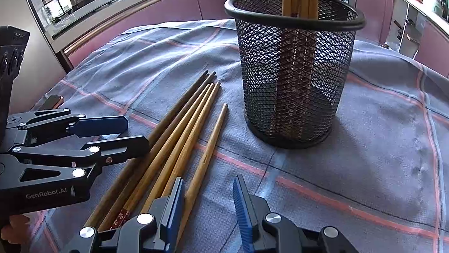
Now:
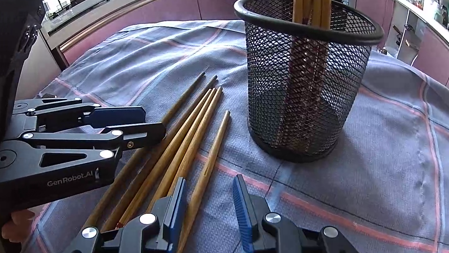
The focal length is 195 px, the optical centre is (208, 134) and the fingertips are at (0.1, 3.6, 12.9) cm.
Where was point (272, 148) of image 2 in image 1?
[267, 135]
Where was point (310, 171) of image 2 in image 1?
[303, 157]
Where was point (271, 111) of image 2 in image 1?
[266, 103]
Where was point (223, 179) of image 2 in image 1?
[221, 166]
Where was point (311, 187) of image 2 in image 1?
[306, 172]
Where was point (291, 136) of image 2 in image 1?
[283, 123]
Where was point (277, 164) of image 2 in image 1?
[272, 151]
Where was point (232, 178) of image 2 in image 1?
[230, 165]
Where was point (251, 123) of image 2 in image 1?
[247, 113]
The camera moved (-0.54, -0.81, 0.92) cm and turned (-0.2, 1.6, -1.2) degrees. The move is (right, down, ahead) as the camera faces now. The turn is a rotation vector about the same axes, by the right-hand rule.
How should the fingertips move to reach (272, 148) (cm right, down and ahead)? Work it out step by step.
In image 1: (267, 135)
Lens distortion: small
Corrected for the turn = (267, 135) rotated by (0.2, -1.6, 1.2) degrees = (261, 135)
Parallax in y = 135 - 148 = -13 px
Pixels from centre = 135 - 134 = 1 px
Depth = (focal length * move down - pixels from centre * move ahead) / parallax = (195 * (-0.81) - 1 * 0.92) / (-13) = (-157.95 - 0.92) / (-13) = -158.87 / (-13) = 12.2 cm
Right of the camera: about 4.2 cm
Down from the camera: about 0.9 cm
Offset = (right, down, depth) - fingertips = (4.2, 0.9, 12.2) - (0.1, 3.6, 12.9) = (4.1, -2.7, -0.7) cm
Between the fingers? no
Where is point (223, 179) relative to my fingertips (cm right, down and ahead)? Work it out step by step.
In image 1: (221, 166)
Lens distortion: small
Corrected for the turn = (221, 166) rotated by (0.2, -1.6, 1.2) degrees = (215, 165)
Parallax in y = 165 - 179 = -14 px
Pixels from centre = 165 - 134 = 31 px
Depth = (focal length * move down - pixels from centre * move ahead) / parallax = (195 * (-0.81) - 31 * 0.92) / (-14) = (-157.95 - 28.52) / (-14) = -186.47 / (-14) = 13.3 cm
Right of the camera = (x - centre x) * depth / focal length = (223 - 208) * 13.3 / 195 = 1.0 cm
Down from the camera = (y - centre y) * depth / focal length = (179 - 134) * 13.3 / 195 = 3.1 cm
Offset = (right, down, depth) - fingertips = (1.0, 3.1, 13.3) - (0.1, 3.6, 12.9) = (0.9, -0.5, 0.4) cm
Between the fingers? yes
